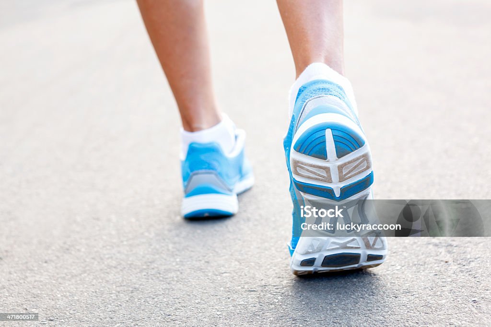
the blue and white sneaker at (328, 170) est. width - 3 inches
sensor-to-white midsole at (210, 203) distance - 45 inches
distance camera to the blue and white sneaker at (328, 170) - 34 inches
